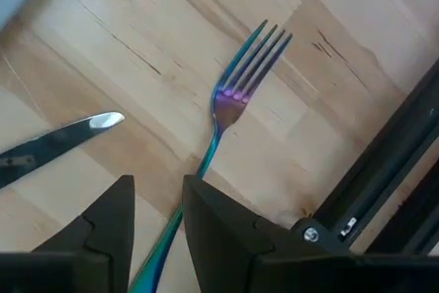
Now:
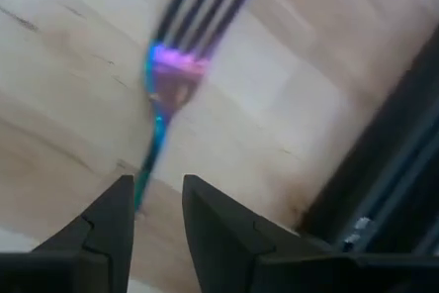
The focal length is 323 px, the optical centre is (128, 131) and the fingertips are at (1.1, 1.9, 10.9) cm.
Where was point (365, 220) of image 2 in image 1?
[353, 220]
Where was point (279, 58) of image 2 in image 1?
[295, 105]
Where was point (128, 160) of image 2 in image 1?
[196, 154]
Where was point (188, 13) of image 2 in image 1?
[239, 70]
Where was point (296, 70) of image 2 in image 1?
[306, 114]
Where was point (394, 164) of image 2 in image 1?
[375, 183]
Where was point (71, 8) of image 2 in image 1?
[177, 63]
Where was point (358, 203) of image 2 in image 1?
[348, 206]
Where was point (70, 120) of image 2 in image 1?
[168, 124]
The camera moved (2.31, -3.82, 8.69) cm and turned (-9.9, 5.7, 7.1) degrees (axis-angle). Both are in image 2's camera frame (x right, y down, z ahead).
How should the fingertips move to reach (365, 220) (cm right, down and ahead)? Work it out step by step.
Match in image 1: (353, 220)
Lens distortion: small
With the camera's turn undone = (353, 220) rotated by (9.9, -5.7, -7.1) degrees = (309, 135)
Parallax in y = 135 - 220 = -85 px
Pixels from centre = 135 - 131 = 4 px
Depth = (focal length · move down - pixels from centre · move ahead) / parallax = (323 · (-3.82) - 4 · 8.69) / (-85) = (-1233.86 - 34.76) / (-85) = -1268.62 / (-85) = 14.9 cm
Right of the camera = (x - centre x) · depth / focal length = (365 - 128) · 14.9 / 323 = 10.9 cm
Down from the camera = (y - centre y) · depth / focal length = (220 - 131) · 14.9 / 323 = 4.1 cm
Offset = (right, down, depth) - fingertips = (10.9, 4.1, 14.9) - (1.1, 1.9, 10.9) = (9.8, 2.2, 4.0) cm
Between the fingers? no
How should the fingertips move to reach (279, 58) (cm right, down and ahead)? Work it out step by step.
Match in image 1: (295, 105)
Lens distortion: small, but the point shifts too little to triangulate reliably
Estimated depth ≈ 13.6 cm
Right of the camera = (x - centre x) · depth / focal length = (279 - 128) · 13.6 / 323 = 6.4 cm
Down from the camera = (y - centre y) · depth / focal length = (58 - 131) · 13.6 / 323 = -3.1 cm
Offset = (right, down, depth) - fingertips = (6.4, -3.1, 13.6) - (1.1, 1.9, 10.9) = (5.3, -5.0, 2.7) cm
Between the fingers? no
